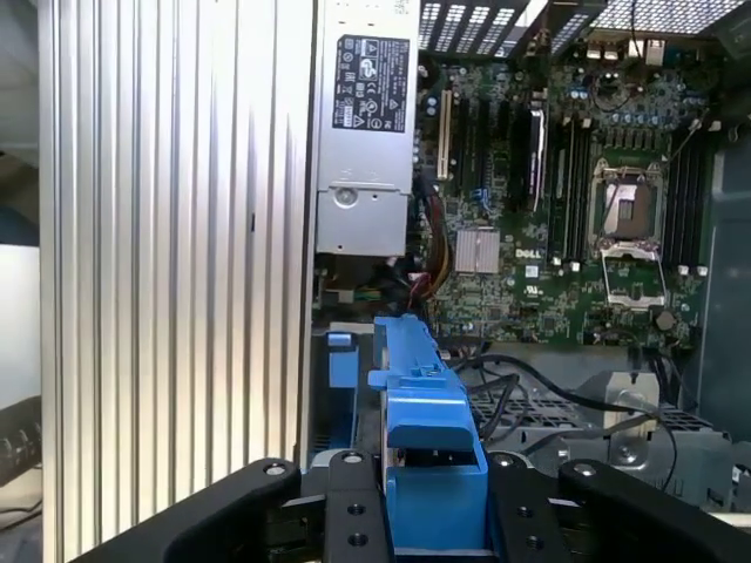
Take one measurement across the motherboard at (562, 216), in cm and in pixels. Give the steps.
Real size ≈ 29.4 cm
Endpoints: (559, 344), (566, 63)
Apparent size = sqrt((566 - 559)^2 + (344 - 63)^2) = 281 px
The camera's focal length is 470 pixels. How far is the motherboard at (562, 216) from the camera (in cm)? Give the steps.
Depth = focal length * real size / apparent size = 470 * 29.4 / 281 = 49.2 cm
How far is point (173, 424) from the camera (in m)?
0.521
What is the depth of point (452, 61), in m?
0.475
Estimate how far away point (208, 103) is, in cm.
50.1
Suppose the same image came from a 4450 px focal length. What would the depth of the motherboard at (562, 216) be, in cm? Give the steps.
Depth = focal length * real size / apparent size = 4450 * 29.4 / 281 = 465.6 cm
